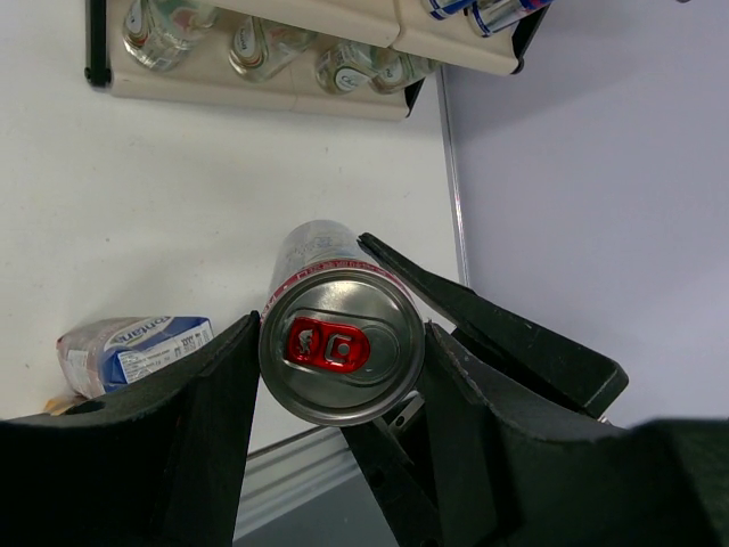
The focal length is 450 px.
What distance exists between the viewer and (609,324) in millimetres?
754

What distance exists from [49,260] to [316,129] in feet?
1.27

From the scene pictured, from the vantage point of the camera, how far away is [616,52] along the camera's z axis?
2.280 ft

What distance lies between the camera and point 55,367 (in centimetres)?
43.7

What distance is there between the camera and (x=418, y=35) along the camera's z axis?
475 mm

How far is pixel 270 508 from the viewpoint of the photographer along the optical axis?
581 millimetres

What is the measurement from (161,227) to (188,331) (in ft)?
0.84

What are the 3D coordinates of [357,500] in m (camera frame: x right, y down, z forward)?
(-0.009, 0.344, 0.681)

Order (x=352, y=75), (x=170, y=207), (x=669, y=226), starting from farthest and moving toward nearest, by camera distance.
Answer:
(x=669, y=226) → (x=352, y=75) → (x=170, y=207)

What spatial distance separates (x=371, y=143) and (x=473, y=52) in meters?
0.23

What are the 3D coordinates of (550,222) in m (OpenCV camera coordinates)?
(0.342, -0.098, 0.809)

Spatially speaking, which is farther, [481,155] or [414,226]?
[481,155]

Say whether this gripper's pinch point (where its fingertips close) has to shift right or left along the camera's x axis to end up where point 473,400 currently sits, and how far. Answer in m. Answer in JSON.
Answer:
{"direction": "right", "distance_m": 0.026}

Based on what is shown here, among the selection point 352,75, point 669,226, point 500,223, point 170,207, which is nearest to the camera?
point 170,207

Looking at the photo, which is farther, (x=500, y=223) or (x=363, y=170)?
(x=500, y=223)

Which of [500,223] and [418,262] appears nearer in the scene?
[418,262]

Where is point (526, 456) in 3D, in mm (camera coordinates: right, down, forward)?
(20, 22, 55)

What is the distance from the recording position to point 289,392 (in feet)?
0.44

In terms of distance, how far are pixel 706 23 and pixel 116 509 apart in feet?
2.76

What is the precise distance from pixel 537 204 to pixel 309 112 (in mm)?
450

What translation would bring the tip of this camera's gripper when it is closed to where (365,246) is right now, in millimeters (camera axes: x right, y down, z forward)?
(7, -31, 59)

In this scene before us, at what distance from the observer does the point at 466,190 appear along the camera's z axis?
933 millimetres

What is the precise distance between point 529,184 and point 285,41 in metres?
0.53

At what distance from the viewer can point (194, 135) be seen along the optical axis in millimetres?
540

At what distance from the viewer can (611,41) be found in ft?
2.29

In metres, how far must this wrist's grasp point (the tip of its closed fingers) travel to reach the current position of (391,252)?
0.07

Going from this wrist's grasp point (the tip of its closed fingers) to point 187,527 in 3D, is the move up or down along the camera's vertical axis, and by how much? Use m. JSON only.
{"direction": "down", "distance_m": 0.030}
